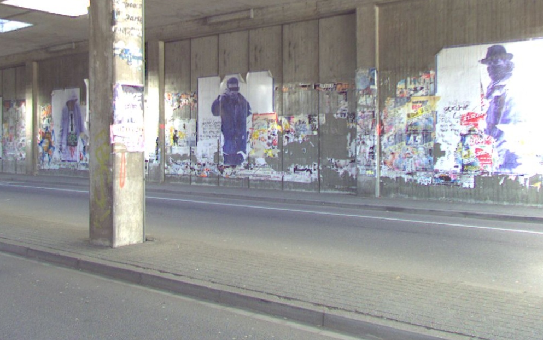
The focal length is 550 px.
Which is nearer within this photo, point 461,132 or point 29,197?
point 461,132

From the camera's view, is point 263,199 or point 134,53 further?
point 263,199

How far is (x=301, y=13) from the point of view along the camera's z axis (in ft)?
46.3

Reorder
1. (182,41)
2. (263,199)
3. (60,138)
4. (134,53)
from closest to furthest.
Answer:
(134,53), (263,199), (182,41), (60,138)

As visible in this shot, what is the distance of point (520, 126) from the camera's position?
11942 millimetres

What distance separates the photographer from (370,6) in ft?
43.1

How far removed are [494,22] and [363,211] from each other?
4.71 metres

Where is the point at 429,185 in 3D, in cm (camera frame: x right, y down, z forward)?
(348, 30, 1296)

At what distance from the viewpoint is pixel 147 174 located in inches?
278

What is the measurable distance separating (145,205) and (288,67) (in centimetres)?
864

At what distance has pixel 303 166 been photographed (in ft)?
48.1

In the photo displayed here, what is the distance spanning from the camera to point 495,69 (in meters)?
12.1

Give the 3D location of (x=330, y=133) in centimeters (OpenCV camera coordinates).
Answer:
(145, -91, 1421)

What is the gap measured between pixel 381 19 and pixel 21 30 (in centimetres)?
1098

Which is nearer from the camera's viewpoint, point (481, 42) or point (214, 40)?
point (481, 42)

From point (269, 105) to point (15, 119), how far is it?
12701mm

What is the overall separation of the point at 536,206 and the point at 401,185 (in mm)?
2665

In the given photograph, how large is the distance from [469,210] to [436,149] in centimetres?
179

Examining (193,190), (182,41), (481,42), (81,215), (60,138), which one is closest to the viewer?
(81,215)

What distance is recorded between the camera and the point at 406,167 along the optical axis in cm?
1321

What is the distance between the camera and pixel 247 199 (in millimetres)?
13996

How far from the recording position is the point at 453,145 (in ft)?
41.5

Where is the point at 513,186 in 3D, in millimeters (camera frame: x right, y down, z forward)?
(4882, 295, 12106)
